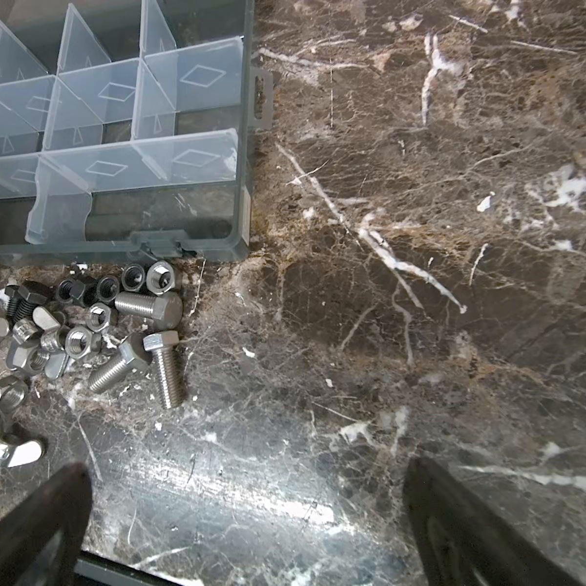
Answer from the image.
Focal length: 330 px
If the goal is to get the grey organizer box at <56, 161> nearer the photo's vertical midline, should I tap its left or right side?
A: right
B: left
B: left

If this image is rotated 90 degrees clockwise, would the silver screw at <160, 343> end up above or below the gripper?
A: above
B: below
A: above

